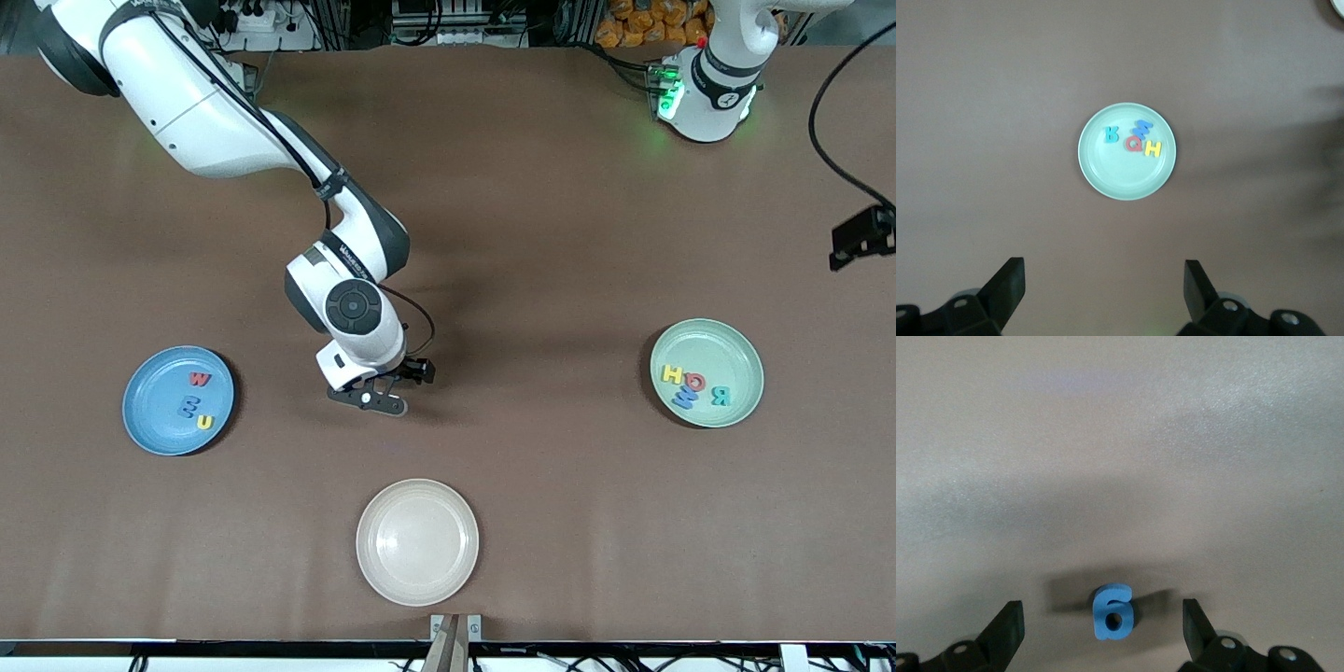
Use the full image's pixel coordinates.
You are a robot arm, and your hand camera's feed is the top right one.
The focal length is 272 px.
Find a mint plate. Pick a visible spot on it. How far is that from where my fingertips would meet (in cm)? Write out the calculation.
Where the fingertips would meet: at (1105, 273), depth ≈ 16.4 cm
Mint plate: at (1106, 183), depth ≈ 58.2 cm
Ahead = object depth − fingertip depth = 58.2 − 16.4 = 41.8 cm
Right of the fingertips ≈ -2.3 cm
Down from the fingertips ≈ -3.6 cm
Distance = √(ahead² + right² + down²) = √(41.8² + (-2.3)² + (-3.6)²) = 42.0 cm
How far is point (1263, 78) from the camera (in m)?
0.554
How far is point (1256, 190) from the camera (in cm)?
60.0
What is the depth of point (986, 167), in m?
0.584
